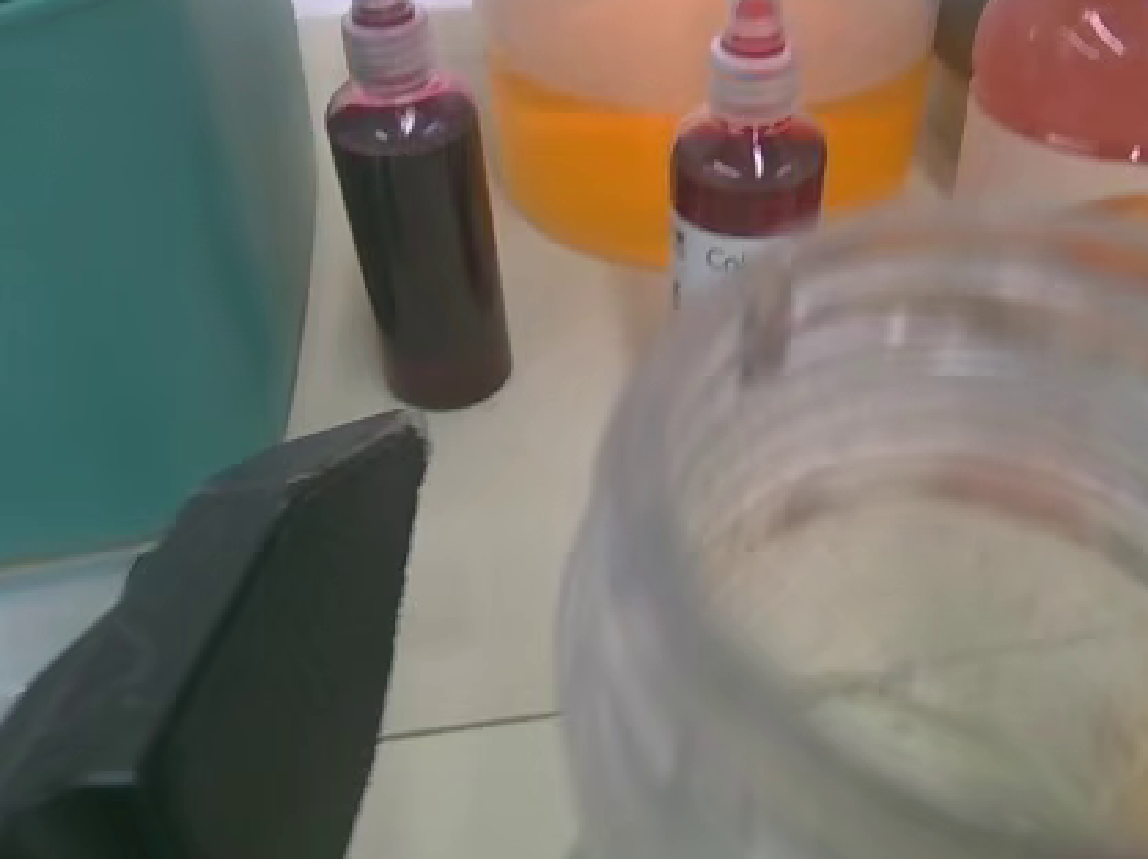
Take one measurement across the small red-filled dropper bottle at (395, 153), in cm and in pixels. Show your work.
Real span ≈ 3.6 cm
Opposite edges: (335, 167), (480, 134)
Apparent span = √((480 − 335)² + (167 − 134)²) = 149 px
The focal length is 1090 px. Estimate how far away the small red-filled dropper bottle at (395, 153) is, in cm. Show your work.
Depth = focal length × real span ÷ apparent span = 1090 × 3.6 ÷ 149 = 26.3 cm
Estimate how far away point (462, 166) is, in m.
0.28
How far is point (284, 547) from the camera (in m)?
0.07
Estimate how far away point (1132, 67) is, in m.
0.22
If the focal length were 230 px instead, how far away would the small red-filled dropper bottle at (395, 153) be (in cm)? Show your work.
Depth = focal length × real span ÷ apparent span = 230 × 3.6 ÷ 149 = 5.6 cm
